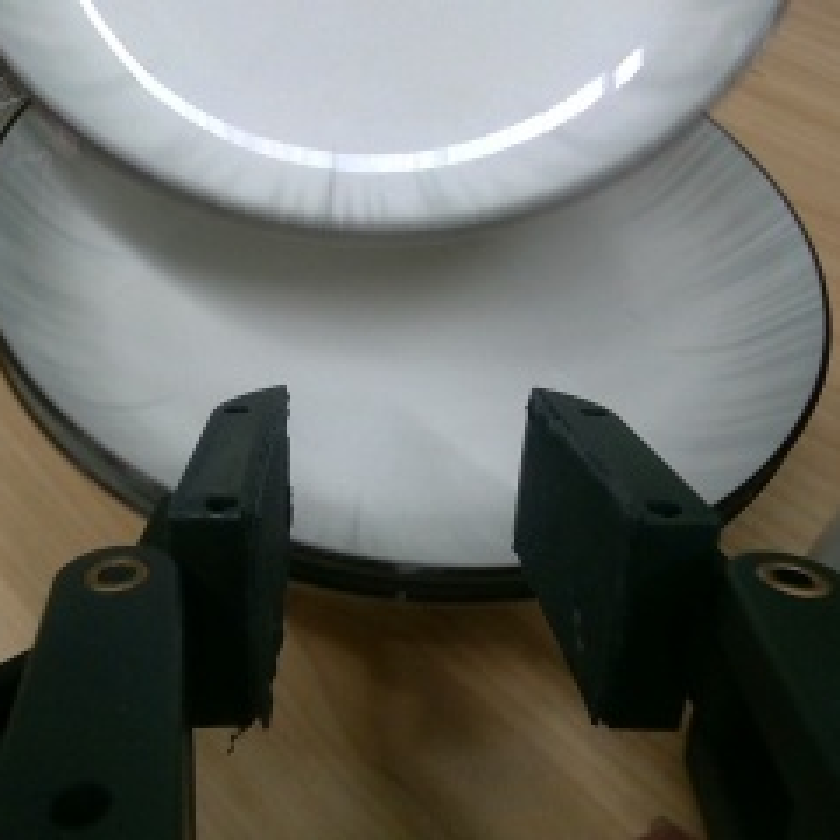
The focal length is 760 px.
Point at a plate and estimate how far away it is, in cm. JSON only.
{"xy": [638, 299], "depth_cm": 18.5}
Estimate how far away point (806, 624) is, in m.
0.060
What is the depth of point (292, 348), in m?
0.174
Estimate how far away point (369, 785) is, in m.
0.130
